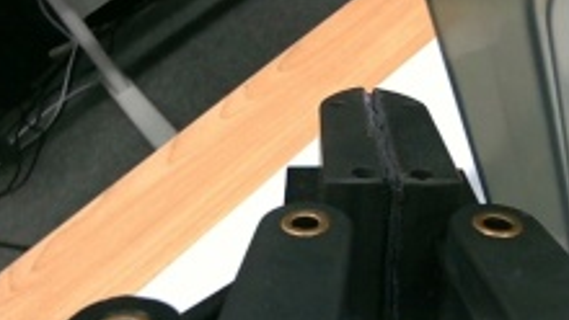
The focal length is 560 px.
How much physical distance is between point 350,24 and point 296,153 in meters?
0.11

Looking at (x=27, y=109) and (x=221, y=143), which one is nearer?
(x=221, y=143)

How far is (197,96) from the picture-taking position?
1.55 meters

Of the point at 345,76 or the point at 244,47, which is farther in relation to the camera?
the point at 244,47

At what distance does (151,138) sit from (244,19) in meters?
0.51

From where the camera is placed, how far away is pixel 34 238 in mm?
1407

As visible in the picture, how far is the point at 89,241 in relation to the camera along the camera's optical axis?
0.32 meters

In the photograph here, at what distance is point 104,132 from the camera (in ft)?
5.26

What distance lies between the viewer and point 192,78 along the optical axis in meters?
1.61

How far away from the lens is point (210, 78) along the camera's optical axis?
5.185 ft

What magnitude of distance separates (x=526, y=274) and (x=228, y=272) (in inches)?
7.47

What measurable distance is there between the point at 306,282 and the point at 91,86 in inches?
72.07

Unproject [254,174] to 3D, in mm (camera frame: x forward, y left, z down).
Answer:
(306, 15, 8)

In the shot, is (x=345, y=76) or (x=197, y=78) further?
(x=197, y=78)

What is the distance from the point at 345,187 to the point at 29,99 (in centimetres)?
194.1

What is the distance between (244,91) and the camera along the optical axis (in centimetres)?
35.8

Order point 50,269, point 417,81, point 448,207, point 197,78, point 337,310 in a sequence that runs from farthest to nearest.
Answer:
point 197,78 > point 50,269 > point 417,81 > point 448,207 > point 337,310

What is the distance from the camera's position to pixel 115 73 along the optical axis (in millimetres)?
1590

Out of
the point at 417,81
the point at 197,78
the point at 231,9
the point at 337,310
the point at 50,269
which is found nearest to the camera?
the point at 337,310

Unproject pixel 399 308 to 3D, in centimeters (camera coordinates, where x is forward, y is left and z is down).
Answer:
(8.7, -1.8, 2.3)

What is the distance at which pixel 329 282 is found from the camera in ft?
0.22

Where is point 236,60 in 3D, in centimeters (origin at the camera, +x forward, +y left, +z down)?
(159.5, 13.1, -28.0)

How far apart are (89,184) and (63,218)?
10.6cm
